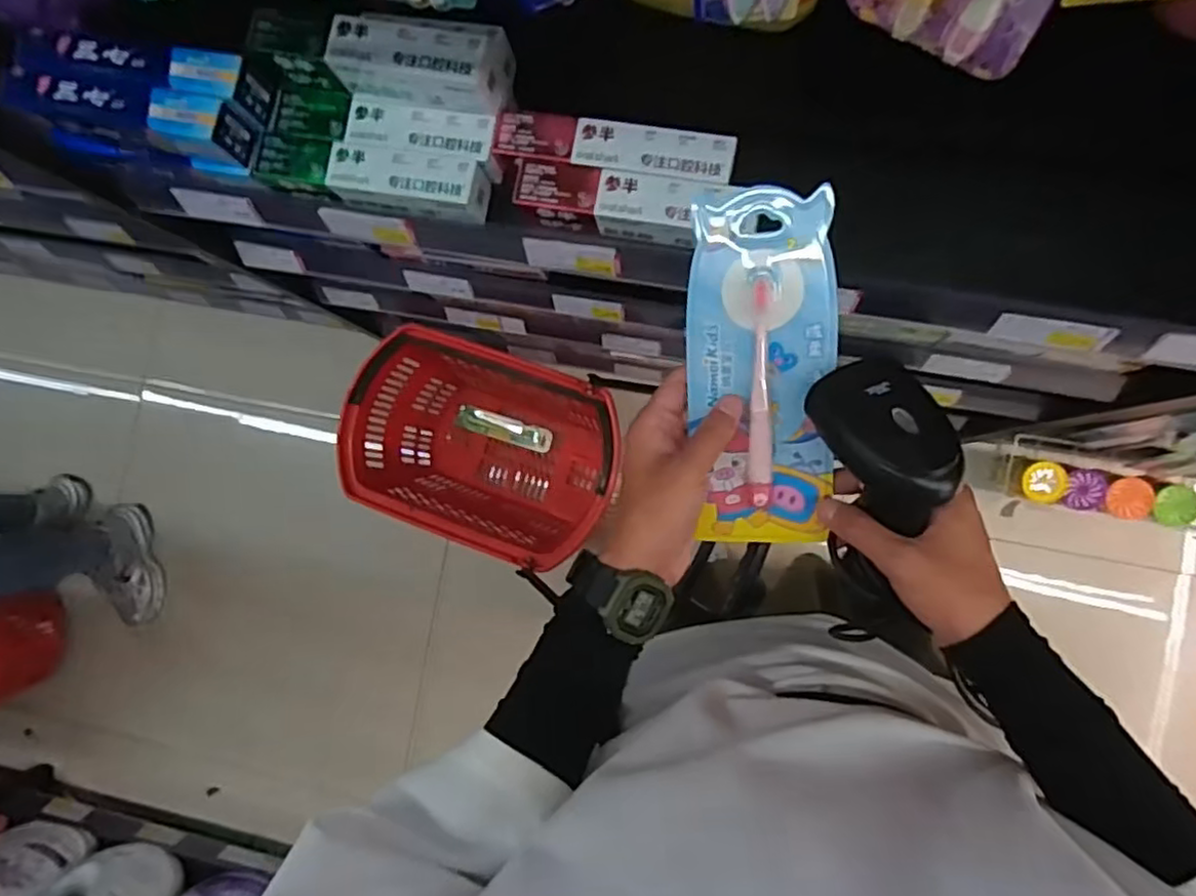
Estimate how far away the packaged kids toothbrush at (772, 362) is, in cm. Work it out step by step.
Edge pixels: (763, 185), (763, 542)
True span across the line of sight ≈ 22.3 cm
Apparent span = 542 - 185 = 357 px
Focal length ≈ 690 px
Depth = focal length × true span / apparent span = 690 × 22.3 / 357 = 43.1 cm
